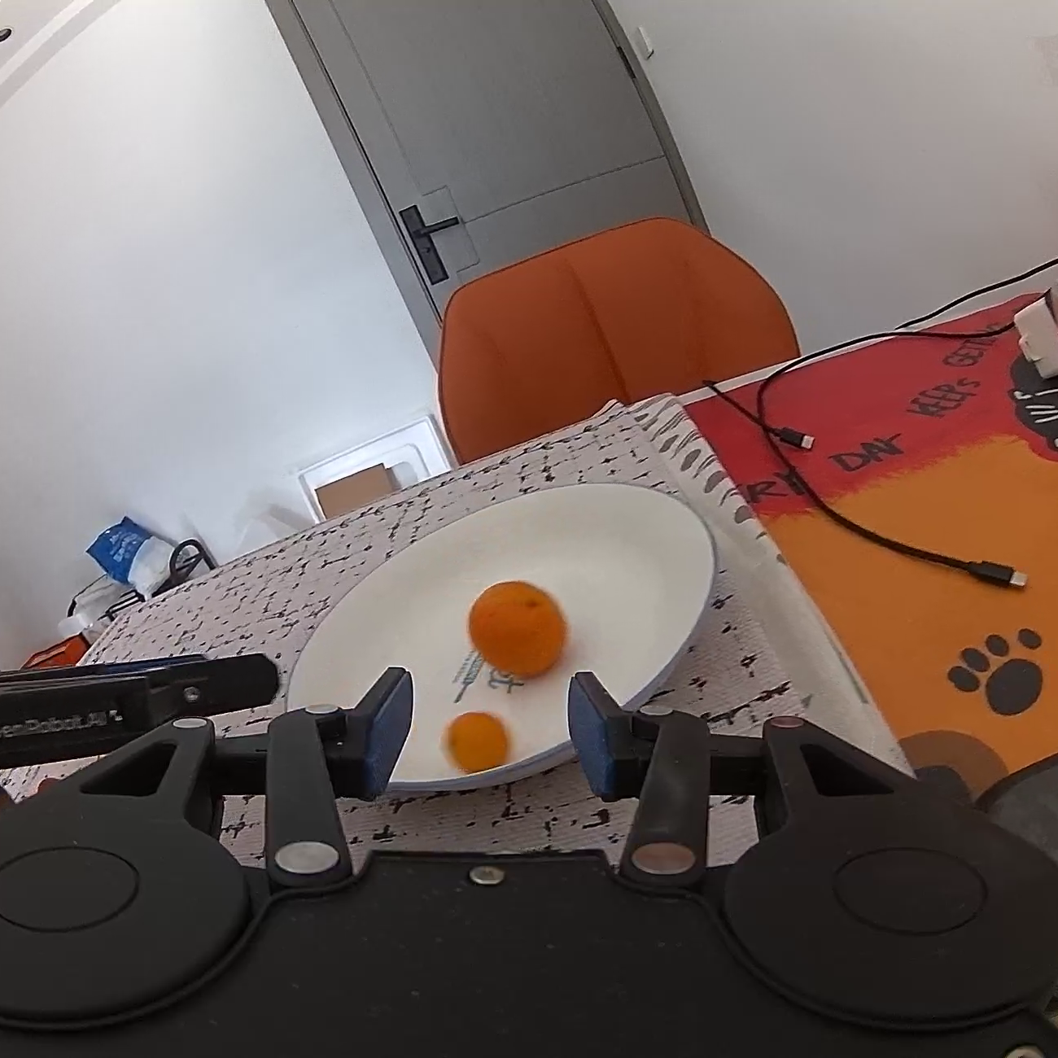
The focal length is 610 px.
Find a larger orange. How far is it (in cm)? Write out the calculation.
Location: (517, 622)
Edge pixels: (472, 605), (562, 650)
Apparent span = sqrt((562 - 472)^2 + (650 - 605)^2) = 101 px
Actual span: about 4.5 cm
Distance = focal length * actual span / apparent span = 610 * 4.5 / 101 = 27.2 cm
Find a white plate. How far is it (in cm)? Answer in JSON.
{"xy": [625, 556], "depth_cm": 29.7}
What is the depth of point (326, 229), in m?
1.55
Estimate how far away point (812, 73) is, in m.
0.65
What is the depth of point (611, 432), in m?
0.49
